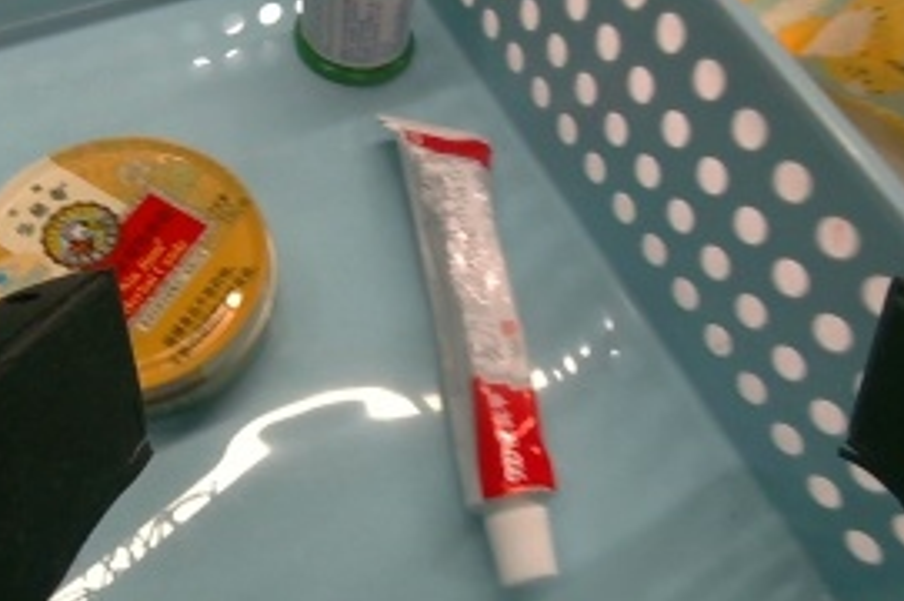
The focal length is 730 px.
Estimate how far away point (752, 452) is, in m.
0.190
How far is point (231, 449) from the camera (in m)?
0.181
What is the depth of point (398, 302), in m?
0.202
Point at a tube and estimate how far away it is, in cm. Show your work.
Pixel: (478, 355)
Endpoints: (438, 354), (523, 336)
Size in the image = sqrt((523 - 438)^2 + (354 - 336)^2) = 87 px
Actual size: about 2.2 cm
Distance = focal length * actual size / size in the image = 730 * 2.2 / 87 = 18.5 cm
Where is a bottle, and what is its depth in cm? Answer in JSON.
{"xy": [355, 18], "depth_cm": 21.0}
